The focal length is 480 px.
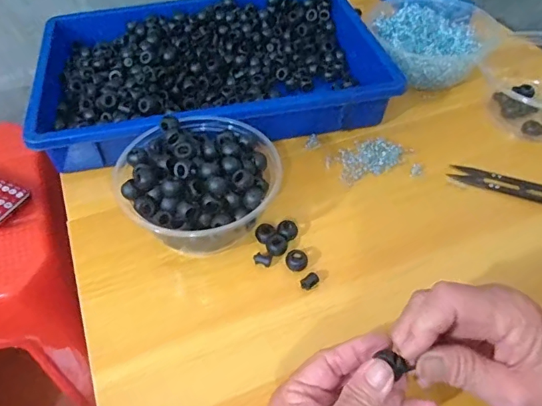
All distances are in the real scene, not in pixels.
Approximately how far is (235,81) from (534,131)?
0.318 metres

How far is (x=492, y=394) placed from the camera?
261mm

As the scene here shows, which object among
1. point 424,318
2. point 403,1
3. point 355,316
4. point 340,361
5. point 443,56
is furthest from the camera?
point 403,1

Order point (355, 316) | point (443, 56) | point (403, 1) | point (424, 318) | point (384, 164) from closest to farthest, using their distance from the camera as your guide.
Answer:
point (424, 318) < point (355, 316) < point (384, 164) < point (443, 56) < point (403, 1)

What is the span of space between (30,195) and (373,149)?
356 mm

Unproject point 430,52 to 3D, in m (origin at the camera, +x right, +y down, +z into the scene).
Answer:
(0.178, -0.169, 0.545)

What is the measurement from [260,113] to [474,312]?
0.265 m

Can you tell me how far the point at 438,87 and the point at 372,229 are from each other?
22.7 cm

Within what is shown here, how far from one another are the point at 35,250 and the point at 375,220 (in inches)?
12.62

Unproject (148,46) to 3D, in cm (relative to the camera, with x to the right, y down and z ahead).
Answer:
(-14.0, -17.8, 52.9)

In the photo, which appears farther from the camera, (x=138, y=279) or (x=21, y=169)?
(x=21, y=169)

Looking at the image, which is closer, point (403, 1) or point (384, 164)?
point (384, 164)

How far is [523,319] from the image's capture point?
25.8cm

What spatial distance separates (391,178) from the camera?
46.5 cm

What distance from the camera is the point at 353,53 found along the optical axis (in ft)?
1.898

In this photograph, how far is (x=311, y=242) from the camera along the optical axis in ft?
1.348

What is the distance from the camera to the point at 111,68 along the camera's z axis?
0.505 meters

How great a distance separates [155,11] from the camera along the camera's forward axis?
0.571 meters

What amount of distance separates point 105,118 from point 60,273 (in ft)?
0.517

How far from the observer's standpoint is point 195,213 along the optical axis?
36.0 cm

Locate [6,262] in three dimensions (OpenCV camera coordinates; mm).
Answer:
(-248, 55, 432)

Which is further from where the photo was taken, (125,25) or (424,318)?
(125,25)

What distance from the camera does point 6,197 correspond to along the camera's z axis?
0.466 meters
